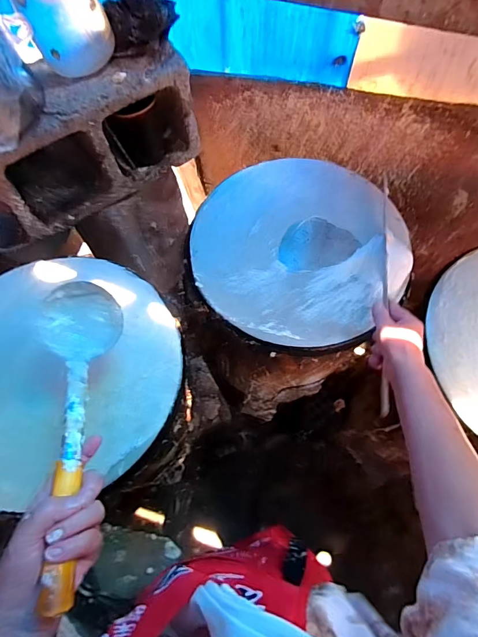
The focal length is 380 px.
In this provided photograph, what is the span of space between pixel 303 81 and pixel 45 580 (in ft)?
2.984

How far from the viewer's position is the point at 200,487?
1.343 m

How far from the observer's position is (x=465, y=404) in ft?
1.860

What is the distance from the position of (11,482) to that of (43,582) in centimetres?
26.4

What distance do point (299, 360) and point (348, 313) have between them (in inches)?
5.25

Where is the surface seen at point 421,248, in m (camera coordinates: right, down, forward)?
(0.531, -0.202, 1.108)

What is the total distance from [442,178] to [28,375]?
3.026 feet

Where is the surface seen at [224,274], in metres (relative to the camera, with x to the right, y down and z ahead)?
(-0.024, -0.074, 0.639)

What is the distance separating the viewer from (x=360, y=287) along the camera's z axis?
63.1 cm

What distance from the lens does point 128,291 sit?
0.617 meters

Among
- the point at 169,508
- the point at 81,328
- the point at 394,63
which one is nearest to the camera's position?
the point at 81,328

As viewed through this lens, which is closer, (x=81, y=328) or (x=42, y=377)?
(x=81, y=328)

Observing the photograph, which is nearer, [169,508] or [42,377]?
[42,377]

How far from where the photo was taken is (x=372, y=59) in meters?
0.715

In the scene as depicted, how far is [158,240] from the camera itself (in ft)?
3.071

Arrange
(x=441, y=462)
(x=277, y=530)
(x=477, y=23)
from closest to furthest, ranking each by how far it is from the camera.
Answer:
(x=441, y=462), (x=477, y=23), (x=277, y=530)

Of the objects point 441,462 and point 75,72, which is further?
point 75,72

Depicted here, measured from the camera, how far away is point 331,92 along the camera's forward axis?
0.779 m

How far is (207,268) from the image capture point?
25.48 inches

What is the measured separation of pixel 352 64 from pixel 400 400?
2.135 feet

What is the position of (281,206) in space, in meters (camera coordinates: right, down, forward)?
(0.076, -0.199, 0.680)

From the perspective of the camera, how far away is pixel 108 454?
1.698 feet

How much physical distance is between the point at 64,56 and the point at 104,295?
397mm
